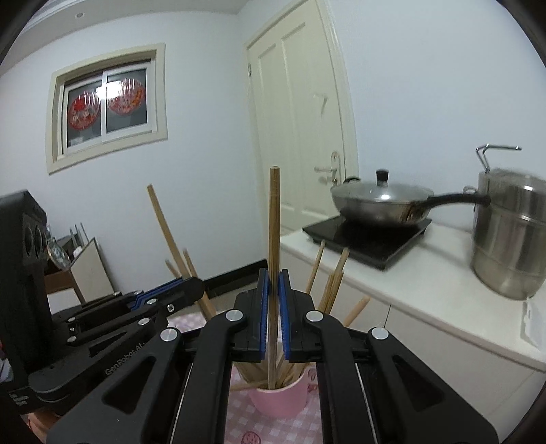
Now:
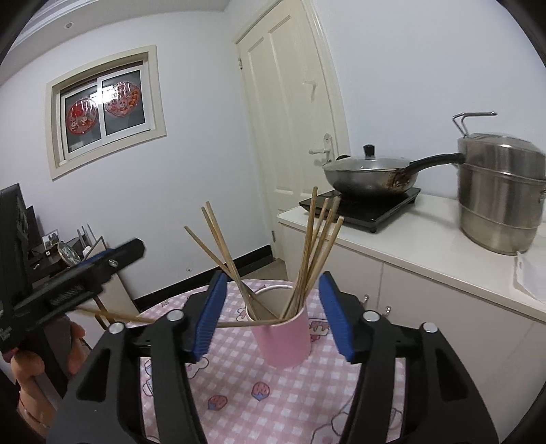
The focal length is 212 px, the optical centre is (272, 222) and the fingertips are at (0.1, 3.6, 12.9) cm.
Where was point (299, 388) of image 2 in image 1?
[292, 441]
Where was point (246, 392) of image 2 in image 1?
[235, 440]
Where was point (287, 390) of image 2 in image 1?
[279, 441]
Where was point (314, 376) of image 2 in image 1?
[309, 429]
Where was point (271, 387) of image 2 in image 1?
[262, 437]
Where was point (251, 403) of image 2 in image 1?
out of view
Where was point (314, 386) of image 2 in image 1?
[308, 439]
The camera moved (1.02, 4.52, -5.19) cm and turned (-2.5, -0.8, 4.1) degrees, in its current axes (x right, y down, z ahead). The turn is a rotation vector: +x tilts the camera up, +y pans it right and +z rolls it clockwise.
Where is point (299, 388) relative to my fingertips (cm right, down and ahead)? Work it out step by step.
Match in image 1: (292, 441)
Lens distortion: too large to triangulate
Depth: about 22.2 cm
Right of the camera: about 3.7 cm
Down from the camera: about 22.7 cm
Offset = (right, down, depth) - fingertips = (3.7, 22.7, 22.2) - (0.1, 3.6, 12.9) = (3.6, 19.1, 9.3) cm
Between the fingers? no
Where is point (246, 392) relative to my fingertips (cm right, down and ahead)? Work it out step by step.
Match in image 1: (235, 440)
Lens distortion: too large to triangulate
Depth: about 22.6 cm
Right of the camera: about -3.6 cm
Down from the camera: about 24.0 cm
Offset = (right, down, depth) - fingertips = (-3.6, 24.0, 22.6) - (0.1, 3.6, 12.9) = (-3.7, 20.4, 9.7) cm
Between the fingers? no
